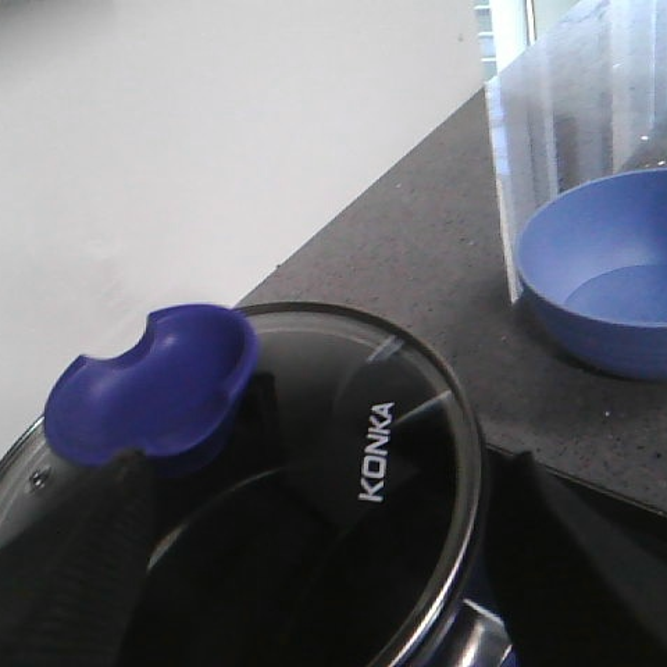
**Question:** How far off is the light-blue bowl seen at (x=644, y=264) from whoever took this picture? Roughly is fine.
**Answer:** 0.45 metres

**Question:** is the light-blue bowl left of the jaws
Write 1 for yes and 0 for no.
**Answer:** 0

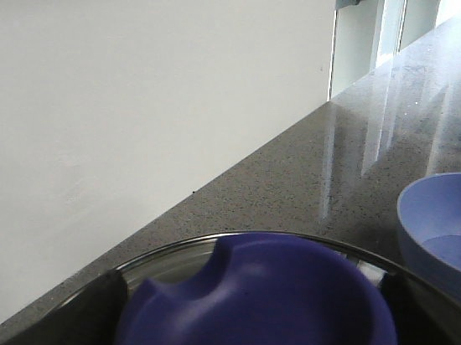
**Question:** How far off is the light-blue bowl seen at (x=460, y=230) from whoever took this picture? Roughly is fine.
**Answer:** 0.40 metres

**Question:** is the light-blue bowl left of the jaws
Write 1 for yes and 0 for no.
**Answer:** 0

